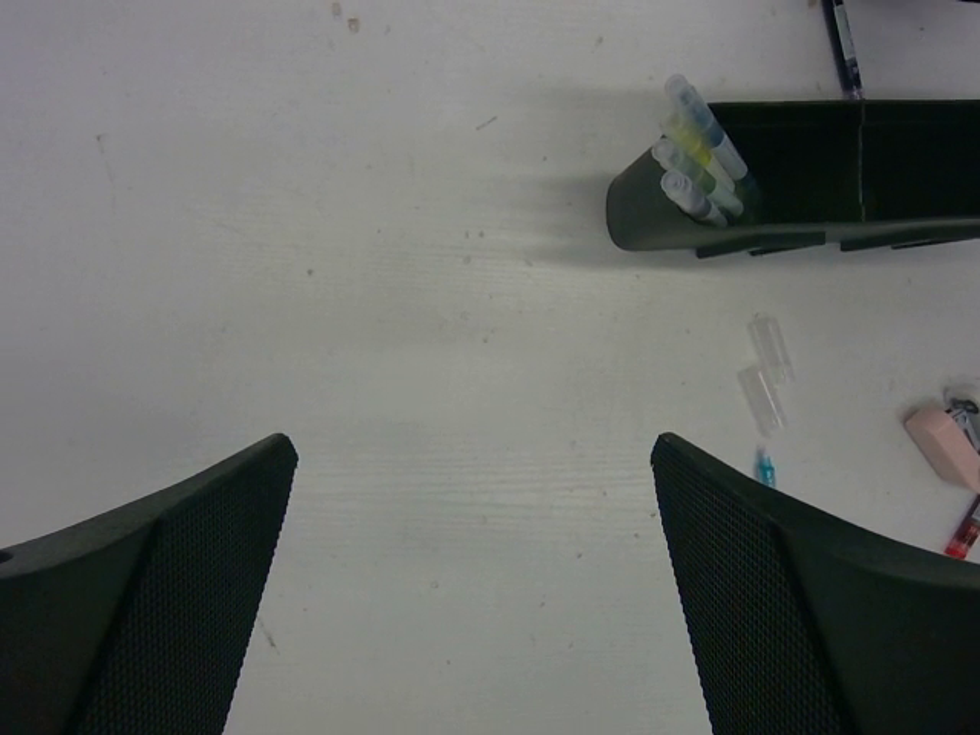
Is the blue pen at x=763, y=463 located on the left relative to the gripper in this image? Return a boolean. False
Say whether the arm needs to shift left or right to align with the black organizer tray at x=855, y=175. Going by the photo, right.
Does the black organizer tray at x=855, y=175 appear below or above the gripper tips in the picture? The black organizer tray at x=855, y=175 appears above the gripper tips in the picture.
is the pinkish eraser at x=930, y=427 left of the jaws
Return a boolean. False
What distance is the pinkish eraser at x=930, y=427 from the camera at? The camera is 35.2 cm from the pinkish eraser at x=930, y=427.
